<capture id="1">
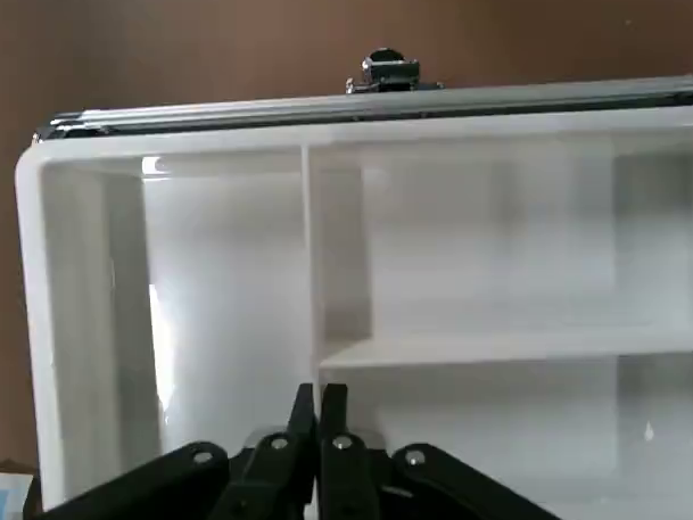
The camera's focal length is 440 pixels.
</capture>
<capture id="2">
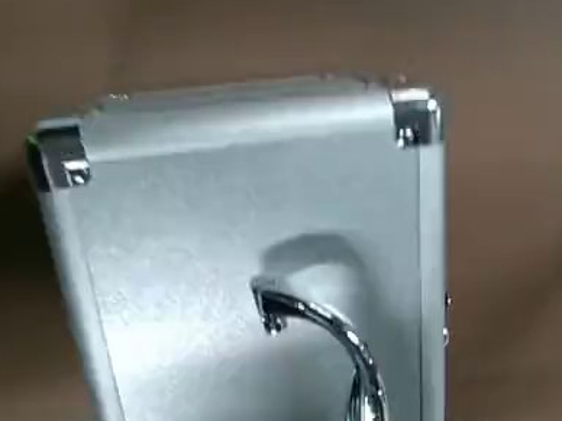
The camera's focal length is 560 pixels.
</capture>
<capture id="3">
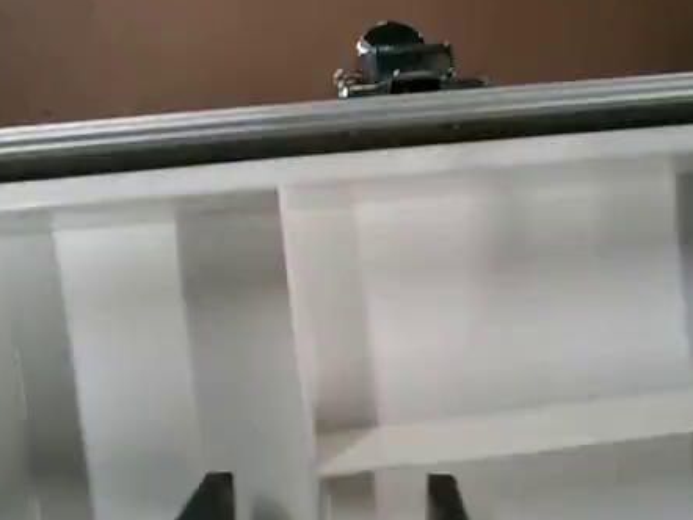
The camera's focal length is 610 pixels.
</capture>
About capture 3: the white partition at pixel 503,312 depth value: 6.6 inches
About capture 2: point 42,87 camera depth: 13.4 inches
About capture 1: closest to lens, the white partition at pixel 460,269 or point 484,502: point 484,502
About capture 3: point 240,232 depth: 6.7 inches
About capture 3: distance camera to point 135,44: 9.8 inches
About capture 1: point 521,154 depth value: 6.3 inches
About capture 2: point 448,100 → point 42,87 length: 10.0 inches
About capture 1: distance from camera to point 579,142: 5.9 inches
